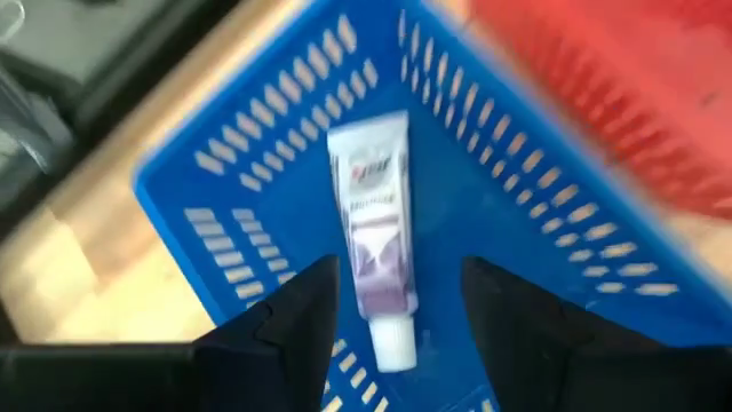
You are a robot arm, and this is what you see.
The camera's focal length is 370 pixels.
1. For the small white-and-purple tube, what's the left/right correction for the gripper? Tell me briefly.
Maybe 0.8 centimeters to the left.
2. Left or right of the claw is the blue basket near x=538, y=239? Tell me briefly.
Right.
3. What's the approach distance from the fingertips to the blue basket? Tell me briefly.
About 3.4 centimeters.
